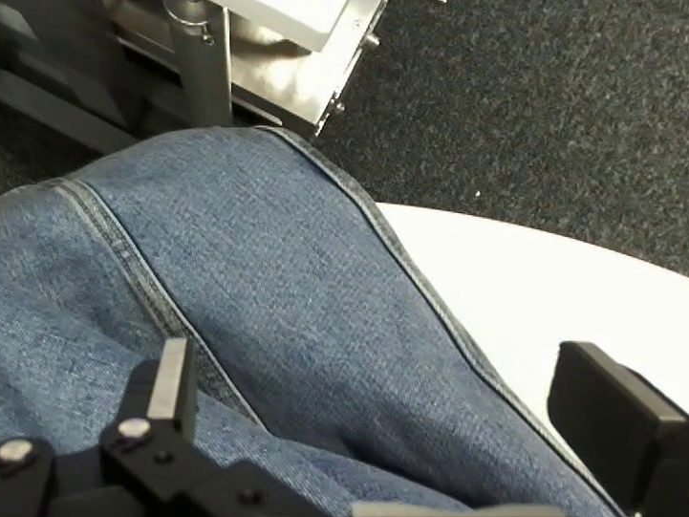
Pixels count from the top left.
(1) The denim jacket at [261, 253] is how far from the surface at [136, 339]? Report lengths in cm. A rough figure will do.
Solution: about 7 cm
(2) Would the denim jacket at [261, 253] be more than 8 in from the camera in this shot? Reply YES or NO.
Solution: YES
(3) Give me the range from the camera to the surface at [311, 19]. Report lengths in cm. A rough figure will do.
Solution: about 33 cm
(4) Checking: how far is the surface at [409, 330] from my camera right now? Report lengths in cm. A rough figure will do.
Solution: about 31 cm
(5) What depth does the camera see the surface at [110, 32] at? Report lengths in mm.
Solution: about 726 mm
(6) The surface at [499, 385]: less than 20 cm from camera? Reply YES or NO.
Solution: NO
